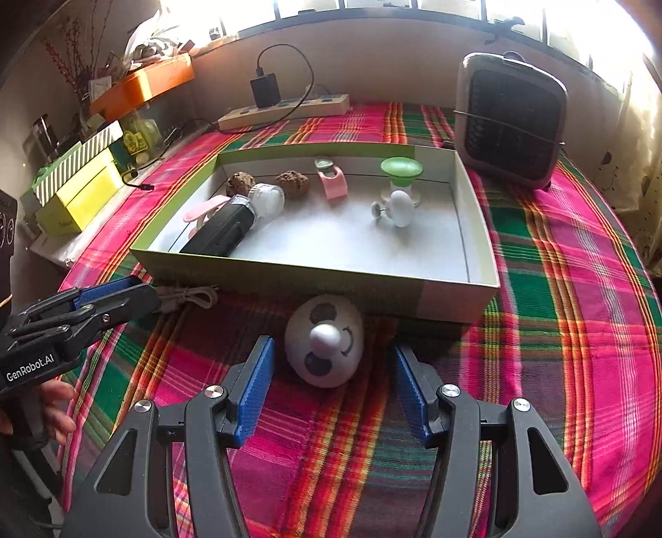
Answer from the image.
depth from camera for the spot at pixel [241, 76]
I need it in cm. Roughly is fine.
Around 42 centimeters

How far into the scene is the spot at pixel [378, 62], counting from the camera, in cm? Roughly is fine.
Around 36 centimeters

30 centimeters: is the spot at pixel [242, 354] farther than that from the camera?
No

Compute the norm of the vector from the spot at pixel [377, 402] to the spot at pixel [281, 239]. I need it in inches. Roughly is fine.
Around 5 inches

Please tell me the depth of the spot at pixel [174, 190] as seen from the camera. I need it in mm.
Around 279 millimeters

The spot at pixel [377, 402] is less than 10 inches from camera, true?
Yes

